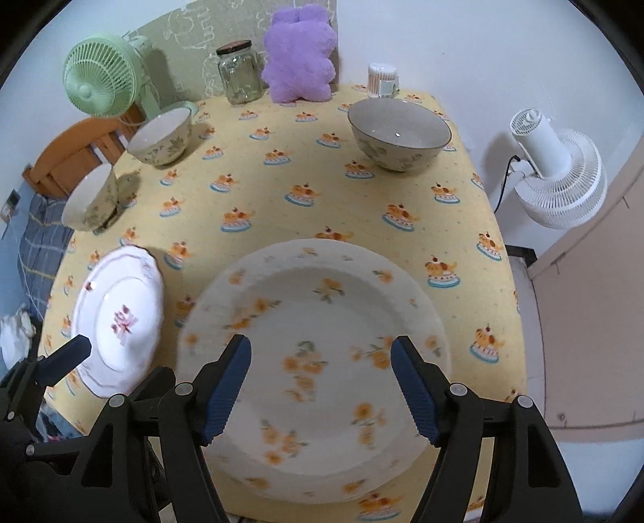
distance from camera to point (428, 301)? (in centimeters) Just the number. 17.5
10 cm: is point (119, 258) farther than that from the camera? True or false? True
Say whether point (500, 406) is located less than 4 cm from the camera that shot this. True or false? False
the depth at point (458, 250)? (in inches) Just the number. 9.4
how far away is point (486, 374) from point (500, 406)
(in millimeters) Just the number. 156
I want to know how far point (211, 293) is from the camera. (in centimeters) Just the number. 18.8
